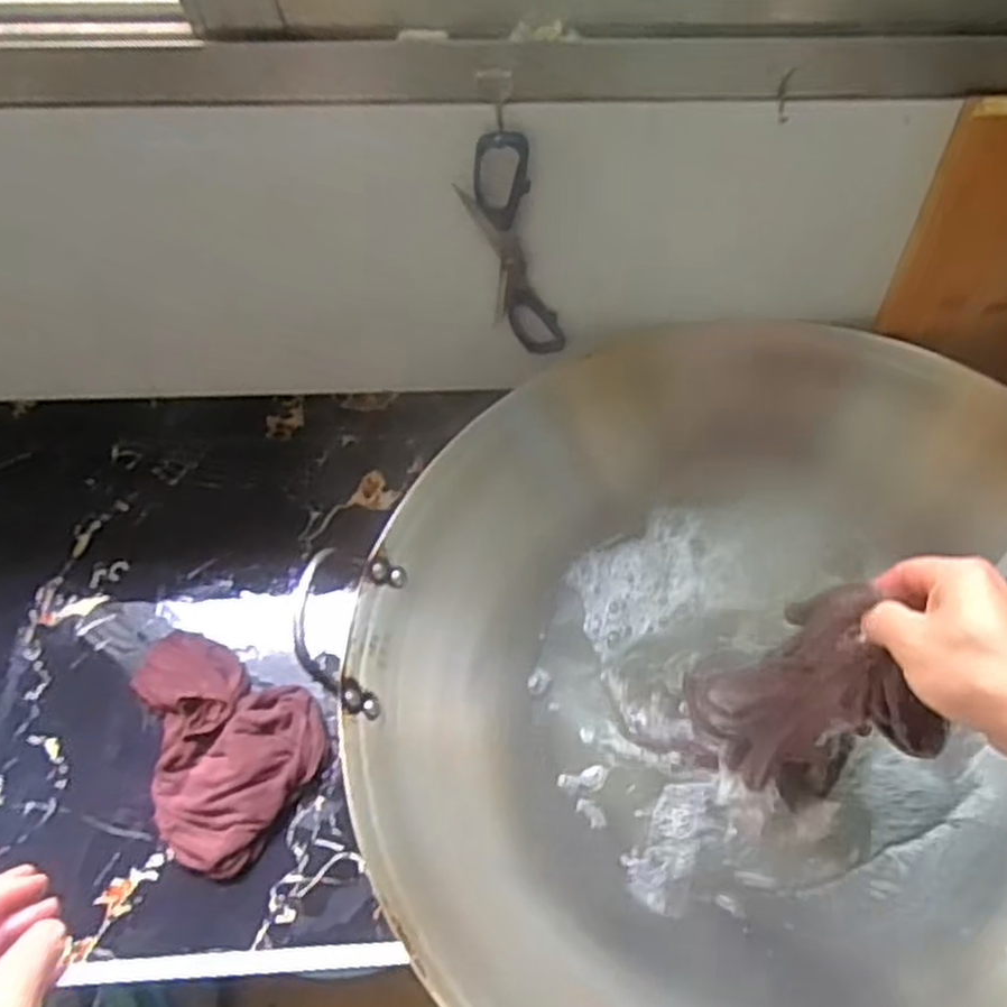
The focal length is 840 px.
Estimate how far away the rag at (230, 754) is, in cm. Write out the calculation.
Edges: (211, 639), (211, 880)
Real span parallel to the image plane ≈ 18.8 cm
Span in the image = 880 - 639 = 241 px
Depth = focal length × real span / span in the image = 840 × 18.8 / 241 = 65.5 cm
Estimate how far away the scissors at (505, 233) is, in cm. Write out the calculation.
Edges: (496, 127), (539, 355)
Real span parallel to the image plane ≈ 16.7 cm
Span in the image = √((539 - 496)² + (355 - 127)²) = 232 px
Depth = focal length × real span / span in the image = 840 × 16.7 / 232 = 60.5 cm
